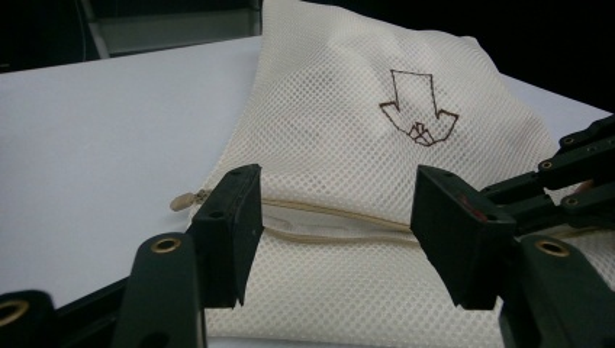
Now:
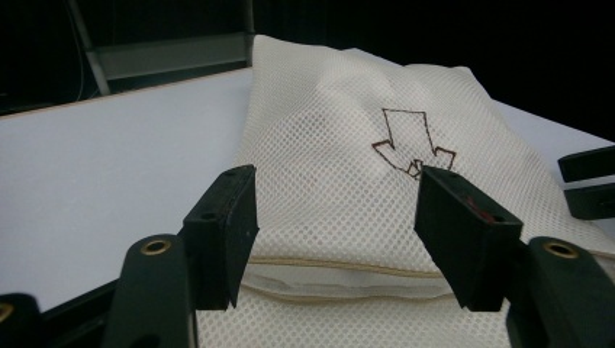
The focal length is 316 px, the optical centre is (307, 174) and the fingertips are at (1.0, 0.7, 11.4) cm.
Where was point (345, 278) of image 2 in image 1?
[347, 223]
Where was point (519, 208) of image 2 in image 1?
[515, 168]
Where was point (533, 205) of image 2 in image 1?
[529, 166]
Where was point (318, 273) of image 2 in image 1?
[322, 217]
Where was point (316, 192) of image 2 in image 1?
[323, 146]
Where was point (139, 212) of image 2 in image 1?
[150, 159]
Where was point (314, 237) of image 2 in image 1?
[322, 186]
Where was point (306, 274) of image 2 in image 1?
[311, 217]
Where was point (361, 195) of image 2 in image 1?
[367, 151]
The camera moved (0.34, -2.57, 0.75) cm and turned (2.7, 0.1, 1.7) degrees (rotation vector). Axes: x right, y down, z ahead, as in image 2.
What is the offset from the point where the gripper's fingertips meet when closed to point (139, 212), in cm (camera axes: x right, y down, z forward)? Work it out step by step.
In image 1: (150, 159)
Lens distortion: small
With the camera's turn undone = (150, 159) rotated by (-2.7, -0.1, -1.7) degrees = (149, 179)
Parallax in y = 179 - 212 = -33 px
Pixels from centre = 179 - 174 = 5 px
Depth = (focal length * move down - pixels from centre * move ahead) / parallax = (316 * (-2.57) - 5 * 0.75) / (-33) = (-812.12 - 3.75) / (-33) = -815.87 / (-33) = 24.7 cm
Right of the camera = (x - centre x) * depth / focal length = (139 - 307) * 24.7 / 316 = -13.1 cm
Down from the camera = (y - centre y) * depth / focal length = (212 - 174) * 24.7 / 316 = 3.0 cm
Offset = (right, down, depth) - fingertips = (-13.1, 3.0, 24.7) - (1.0, 0.7, 11.4) = (-14.1, 2.3, 13.3) cm
If I closed now, would that point be between the fingertips? no
